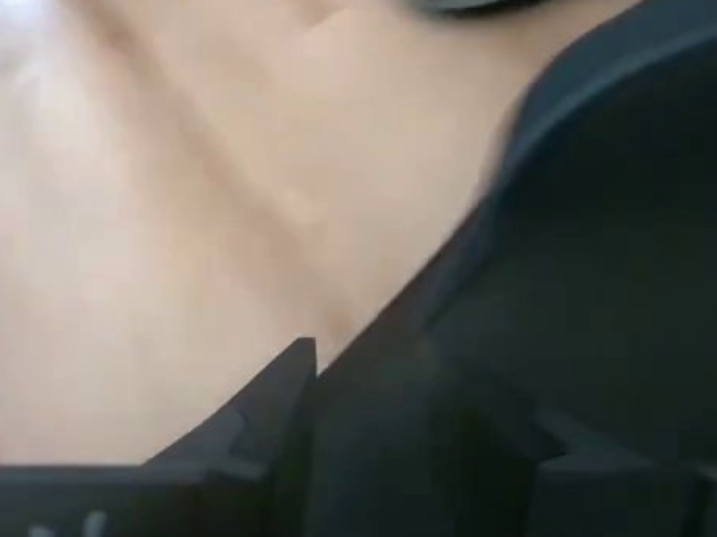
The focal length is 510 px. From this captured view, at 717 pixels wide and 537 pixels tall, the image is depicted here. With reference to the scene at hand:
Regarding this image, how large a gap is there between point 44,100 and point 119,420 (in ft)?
0.567

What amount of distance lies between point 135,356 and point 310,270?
6.8 centimetres

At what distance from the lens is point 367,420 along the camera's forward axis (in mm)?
142

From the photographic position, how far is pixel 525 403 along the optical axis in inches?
2.99

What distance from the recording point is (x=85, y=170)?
0.215 m

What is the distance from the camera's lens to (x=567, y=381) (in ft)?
0.459

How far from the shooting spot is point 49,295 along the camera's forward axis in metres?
0.188

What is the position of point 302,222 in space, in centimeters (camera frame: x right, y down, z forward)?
(-2.1, -1.7, 18.4)

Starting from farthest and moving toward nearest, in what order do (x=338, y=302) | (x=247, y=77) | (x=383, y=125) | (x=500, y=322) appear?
1. (x=247, y=77)
2. (x=383, y=125)
3. (x=338, y=302)
4. (x=500, y=322)

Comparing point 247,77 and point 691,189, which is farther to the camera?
point 247,77

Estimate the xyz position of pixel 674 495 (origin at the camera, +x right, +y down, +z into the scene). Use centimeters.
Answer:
(2.5, 1.8, 4.2)

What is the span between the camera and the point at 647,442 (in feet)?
0.435

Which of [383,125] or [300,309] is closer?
[300,309]

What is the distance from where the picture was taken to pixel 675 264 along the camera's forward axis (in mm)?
147

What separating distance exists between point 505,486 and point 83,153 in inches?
8.75

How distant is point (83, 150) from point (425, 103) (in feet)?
0.497

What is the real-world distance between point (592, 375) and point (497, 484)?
0.264 feet

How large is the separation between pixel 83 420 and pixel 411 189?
0.138m

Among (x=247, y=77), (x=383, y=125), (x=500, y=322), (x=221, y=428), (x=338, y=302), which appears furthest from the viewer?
(x=247, y=77)

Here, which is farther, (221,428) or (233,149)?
(233,149)

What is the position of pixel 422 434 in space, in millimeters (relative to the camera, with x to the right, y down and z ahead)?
(17, 45, 138)

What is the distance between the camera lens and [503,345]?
0.476 ft

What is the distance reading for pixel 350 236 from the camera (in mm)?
178
